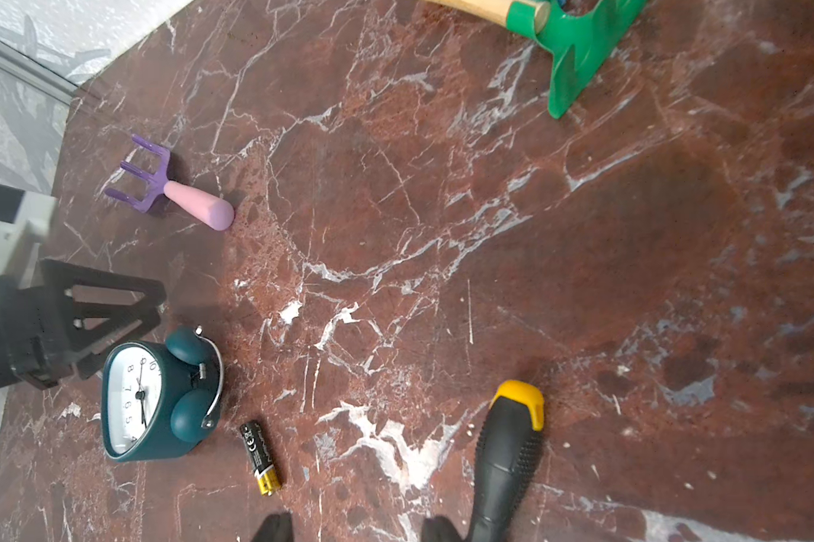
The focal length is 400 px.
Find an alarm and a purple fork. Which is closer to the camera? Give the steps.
Alarm: at (163, 383), depth ≈ 29.1 cm
Purple fork: at (155, 180), depth ≈ 43.3 cm
Depths: 29.1 < 43.3
Closer to the camera: alarm
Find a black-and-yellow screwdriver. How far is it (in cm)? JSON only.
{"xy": [506, 457], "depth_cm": 18.0}
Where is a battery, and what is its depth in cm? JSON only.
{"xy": [250, 429], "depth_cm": 28.8}
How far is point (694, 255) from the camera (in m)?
0.175
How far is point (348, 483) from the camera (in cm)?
24.9
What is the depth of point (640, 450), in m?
0.174
